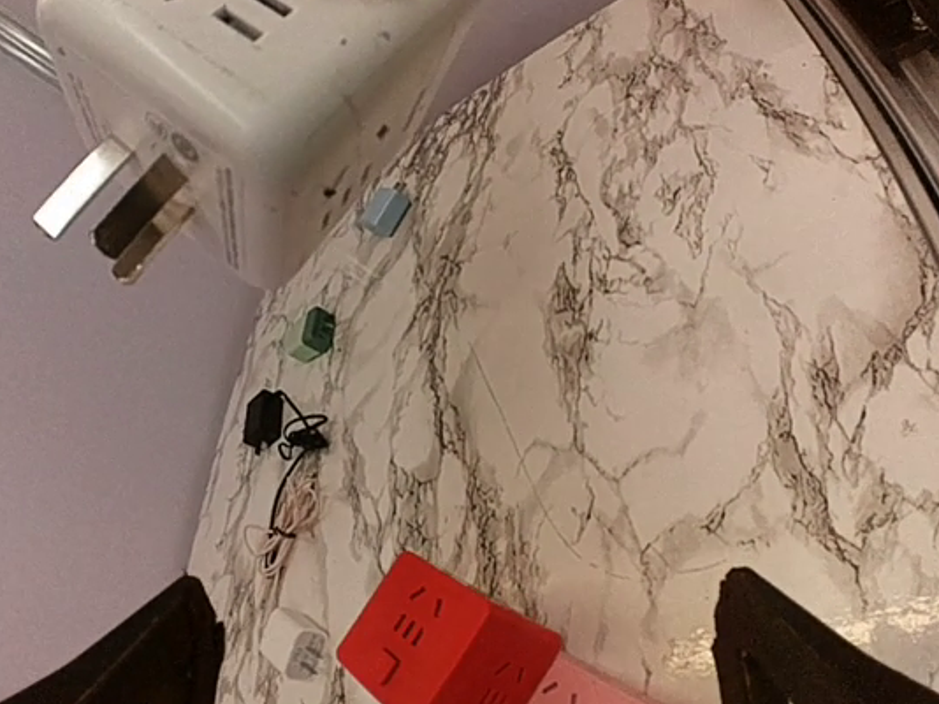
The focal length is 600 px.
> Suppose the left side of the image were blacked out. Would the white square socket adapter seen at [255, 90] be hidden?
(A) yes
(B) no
(A)
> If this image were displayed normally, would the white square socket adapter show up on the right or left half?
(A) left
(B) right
(A)
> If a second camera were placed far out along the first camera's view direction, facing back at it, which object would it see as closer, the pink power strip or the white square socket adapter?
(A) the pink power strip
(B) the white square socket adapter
(A)
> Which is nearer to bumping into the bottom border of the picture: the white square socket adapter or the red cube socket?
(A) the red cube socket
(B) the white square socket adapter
(A)
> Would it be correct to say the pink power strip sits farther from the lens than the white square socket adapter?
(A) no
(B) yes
(B)
